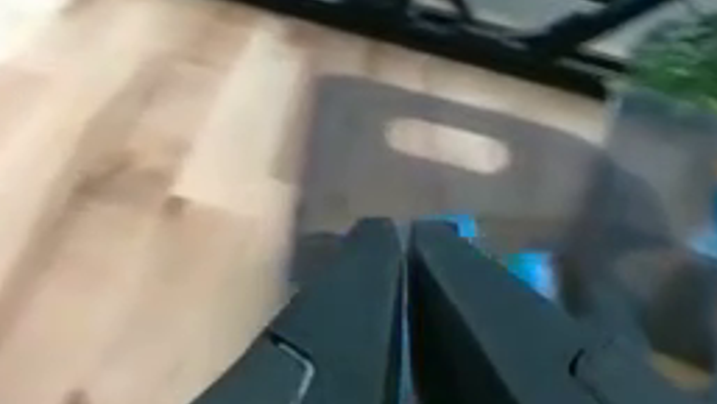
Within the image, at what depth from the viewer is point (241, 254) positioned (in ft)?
1.282

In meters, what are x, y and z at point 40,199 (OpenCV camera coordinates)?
(-0.137, -0.002, 0.386)

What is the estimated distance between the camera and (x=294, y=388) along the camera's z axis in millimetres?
68

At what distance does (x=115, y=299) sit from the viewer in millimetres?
350

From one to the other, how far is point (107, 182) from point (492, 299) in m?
0.348

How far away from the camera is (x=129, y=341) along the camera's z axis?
1.098 ft

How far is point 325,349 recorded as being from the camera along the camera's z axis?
74mm

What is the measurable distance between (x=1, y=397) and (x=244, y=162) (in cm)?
18.1

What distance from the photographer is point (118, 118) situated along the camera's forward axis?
451 millimetres

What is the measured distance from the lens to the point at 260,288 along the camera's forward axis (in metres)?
0.377

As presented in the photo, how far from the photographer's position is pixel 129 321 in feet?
1.124

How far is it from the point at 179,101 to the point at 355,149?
0.321 feet

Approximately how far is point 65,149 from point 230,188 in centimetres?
8.0

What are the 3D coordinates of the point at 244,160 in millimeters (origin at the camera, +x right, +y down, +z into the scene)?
(-58, -22, 451)

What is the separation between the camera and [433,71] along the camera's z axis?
633mm

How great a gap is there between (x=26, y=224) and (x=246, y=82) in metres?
0.179

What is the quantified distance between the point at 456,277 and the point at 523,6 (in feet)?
2.024

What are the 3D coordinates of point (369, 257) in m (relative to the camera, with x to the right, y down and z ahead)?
(0.001, 0.006, 0.094)
